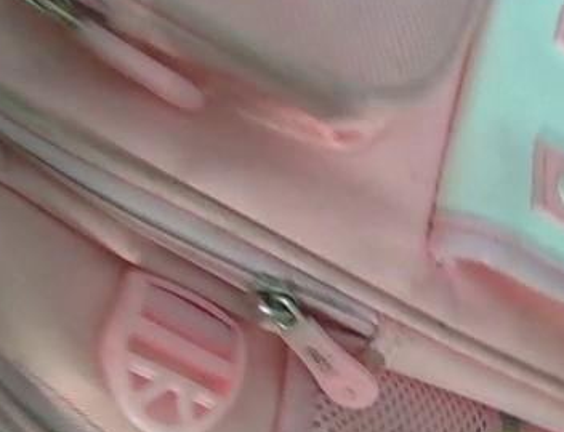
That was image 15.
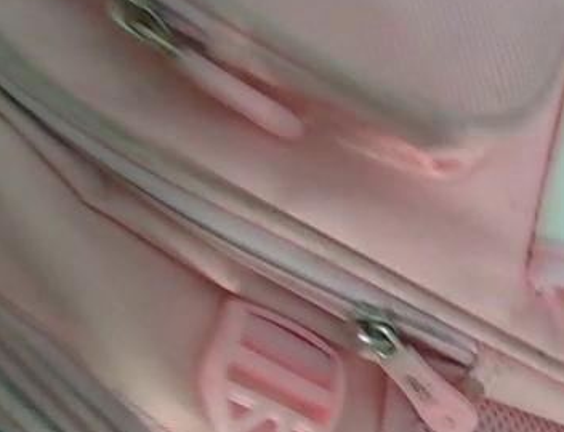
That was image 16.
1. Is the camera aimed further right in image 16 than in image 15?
No
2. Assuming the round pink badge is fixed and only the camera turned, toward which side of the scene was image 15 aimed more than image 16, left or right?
Right
